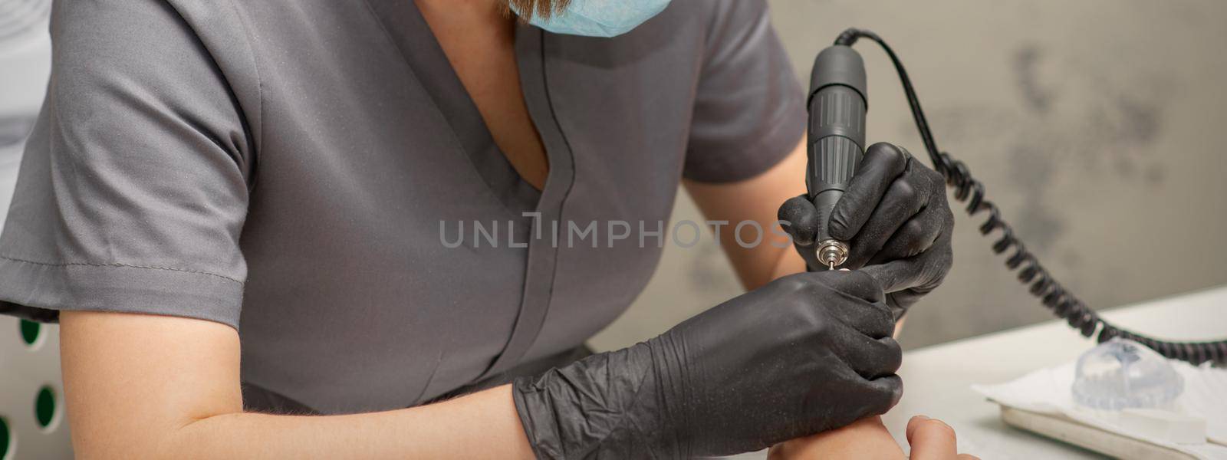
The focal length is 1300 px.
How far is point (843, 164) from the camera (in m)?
0.73
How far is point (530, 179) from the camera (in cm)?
87.1
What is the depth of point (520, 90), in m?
0.87
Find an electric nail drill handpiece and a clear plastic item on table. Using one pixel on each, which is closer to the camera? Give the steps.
Electric nail drill handpiece: at (834, 140), depth ≈ 73.4 cm
Clear plastic item on table: at (1126, 377), depth ≈ 81.1 cm
Compare the depths: 73.4 < 81.1
Closer: electric nail drill handpiece
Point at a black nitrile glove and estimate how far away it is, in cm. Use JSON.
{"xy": [885, 225], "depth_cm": 73.0}
